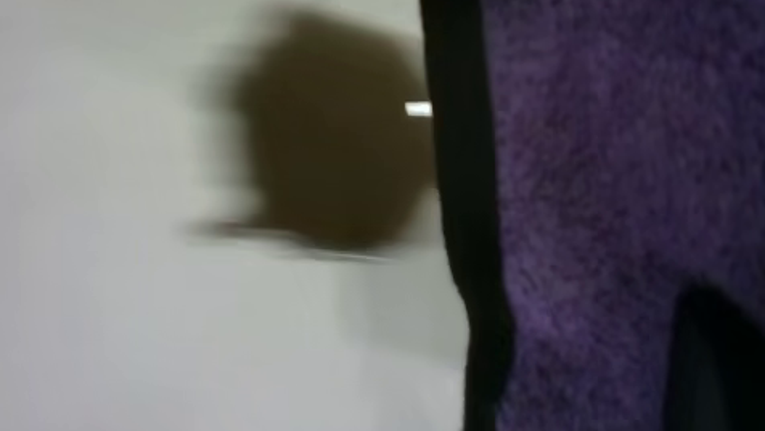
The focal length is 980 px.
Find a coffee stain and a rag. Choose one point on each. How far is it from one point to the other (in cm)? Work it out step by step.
Coffee stain: pixel (336, 151), depth ~ 19.9 cm
Rag: pixel (680, 118), depth ~ 10.7 cm
Difference in the image plane ~ 4.3 cm
Depth difference = 19.9 - 10.7 = 9.2 cm
Distance = sqrt(difference in the image plane**2 + depth difference**2) = sqrt(4.3**2 + 9.2**2) = 10.2 cm
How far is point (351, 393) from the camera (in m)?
0.20
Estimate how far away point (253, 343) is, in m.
0.20
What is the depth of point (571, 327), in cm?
11.2
